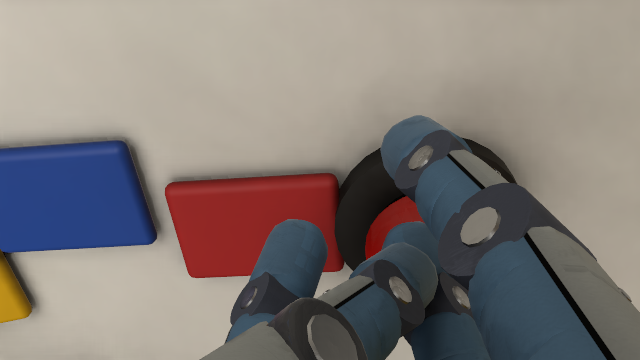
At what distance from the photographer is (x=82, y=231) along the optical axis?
219 millimetres

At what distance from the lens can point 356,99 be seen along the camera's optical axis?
7.59 inches

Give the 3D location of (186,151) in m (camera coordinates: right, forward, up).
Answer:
(-0.052, 0.206, 0.011)

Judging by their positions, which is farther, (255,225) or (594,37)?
(255,225)

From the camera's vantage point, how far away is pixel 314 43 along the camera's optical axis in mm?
182

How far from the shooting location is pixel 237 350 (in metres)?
0.072

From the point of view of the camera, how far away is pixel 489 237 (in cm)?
7.8

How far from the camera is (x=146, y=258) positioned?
0.238 meters

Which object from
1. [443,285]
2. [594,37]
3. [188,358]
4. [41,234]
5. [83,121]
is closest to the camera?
[443,285]

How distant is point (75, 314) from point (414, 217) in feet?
0.589

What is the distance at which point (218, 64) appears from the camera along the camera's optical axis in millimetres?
186

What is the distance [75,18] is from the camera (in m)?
0.179

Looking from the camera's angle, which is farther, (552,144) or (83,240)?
(83,240)

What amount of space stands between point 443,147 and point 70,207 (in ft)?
0.540

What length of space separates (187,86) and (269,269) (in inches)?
3.35

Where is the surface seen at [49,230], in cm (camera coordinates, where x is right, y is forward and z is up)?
(-11.3, 22.0, -2.1)

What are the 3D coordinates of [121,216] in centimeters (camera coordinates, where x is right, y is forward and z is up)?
(-8.1, 21.5, -1.5)

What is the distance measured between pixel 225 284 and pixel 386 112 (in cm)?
11.2

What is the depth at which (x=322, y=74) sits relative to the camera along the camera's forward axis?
18.8 centimetres

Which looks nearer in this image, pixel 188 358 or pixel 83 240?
pixel 83 240

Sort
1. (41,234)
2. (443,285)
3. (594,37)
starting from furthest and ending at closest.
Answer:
(41,234)
(594,37)
(443,285)

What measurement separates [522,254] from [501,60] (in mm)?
129

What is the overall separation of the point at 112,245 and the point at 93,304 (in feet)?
0.163
